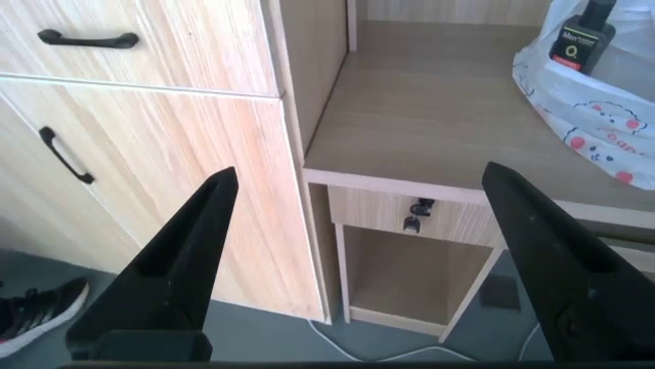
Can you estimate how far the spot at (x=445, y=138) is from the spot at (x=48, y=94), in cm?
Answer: 56.7 cm or so.
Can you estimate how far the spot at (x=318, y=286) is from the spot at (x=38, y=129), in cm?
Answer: 59.3 cm or so.
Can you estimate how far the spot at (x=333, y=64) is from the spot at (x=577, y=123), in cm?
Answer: 36.5 cm or so.
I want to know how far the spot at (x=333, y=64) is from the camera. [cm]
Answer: It's 55.9 cm away.
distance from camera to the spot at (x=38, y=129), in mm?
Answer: Depth: 530 mm.
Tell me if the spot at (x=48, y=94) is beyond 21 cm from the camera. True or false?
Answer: true
